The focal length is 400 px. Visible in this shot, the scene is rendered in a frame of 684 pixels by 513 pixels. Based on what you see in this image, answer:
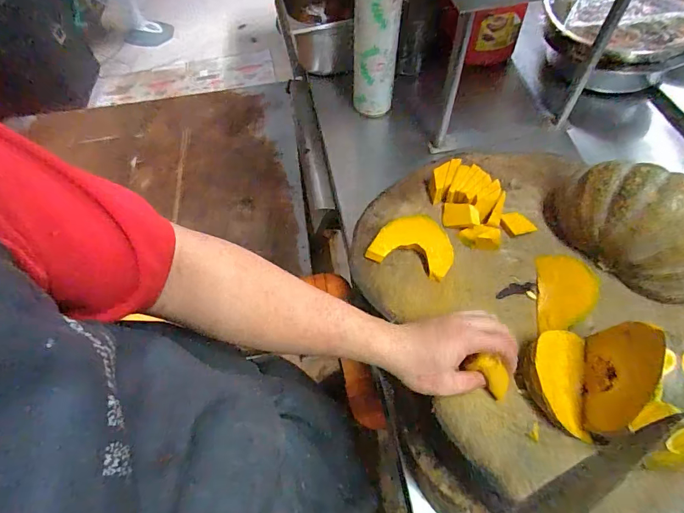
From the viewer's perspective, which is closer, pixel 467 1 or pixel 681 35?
pixel 467 1

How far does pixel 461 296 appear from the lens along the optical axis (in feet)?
1.626

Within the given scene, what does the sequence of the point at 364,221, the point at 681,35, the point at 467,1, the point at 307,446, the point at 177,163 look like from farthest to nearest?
1. the point at 177,163
2. the point at 681,35
3. the point at 467,1
4. the point at 364,221
5. the point at 307,446

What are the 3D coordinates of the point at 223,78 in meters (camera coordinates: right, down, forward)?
(-0.773, -1.158, 2.579)

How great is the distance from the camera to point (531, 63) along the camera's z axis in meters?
1.040

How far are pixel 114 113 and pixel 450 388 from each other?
8.444 feet

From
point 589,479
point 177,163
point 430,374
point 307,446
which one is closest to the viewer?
point 589,479

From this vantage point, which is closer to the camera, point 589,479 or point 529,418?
point 589,479

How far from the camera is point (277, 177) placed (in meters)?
1.930

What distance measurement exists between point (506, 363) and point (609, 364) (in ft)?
0.338

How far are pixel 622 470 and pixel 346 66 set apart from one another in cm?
99.9

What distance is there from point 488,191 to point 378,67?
1.567 ft

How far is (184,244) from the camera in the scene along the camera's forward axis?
0.342 meters

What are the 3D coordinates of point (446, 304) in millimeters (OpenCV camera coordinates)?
(130, 59, 490)

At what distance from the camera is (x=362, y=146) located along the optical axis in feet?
3.408

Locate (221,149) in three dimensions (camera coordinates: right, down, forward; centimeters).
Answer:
(-61.9, -54.8, 202.8)

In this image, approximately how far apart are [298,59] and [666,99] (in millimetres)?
944

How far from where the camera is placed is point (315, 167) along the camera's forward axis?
0.941 m

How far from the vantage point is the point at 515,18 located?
3.061 feet

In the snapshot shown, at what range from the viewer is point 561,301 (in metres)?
0.466

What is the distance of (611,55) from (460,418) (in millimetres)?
923

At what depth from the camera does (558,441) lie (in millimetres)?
398

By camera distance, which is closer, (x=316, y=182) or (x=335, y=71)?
(x=316, y=182)
